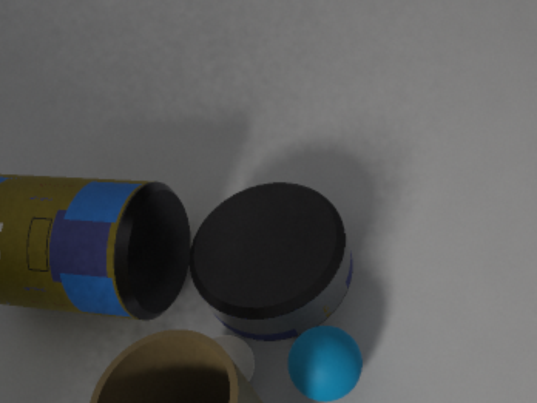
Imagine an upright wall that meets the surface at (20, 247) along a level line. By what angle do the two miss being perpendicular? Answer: about 35°
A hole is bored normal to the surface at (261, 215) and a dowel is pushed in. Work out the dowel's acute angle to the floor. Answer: about 90°
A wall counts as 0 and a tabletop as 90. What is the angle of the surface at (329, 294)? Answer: about 1°
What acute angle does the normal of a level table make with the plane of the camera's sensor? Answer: about 50°
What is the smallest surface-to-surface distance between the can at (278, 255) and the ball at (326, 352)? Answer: about 1 cm
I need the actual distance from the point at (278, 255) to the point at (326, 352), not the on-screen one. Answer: about 6 cm
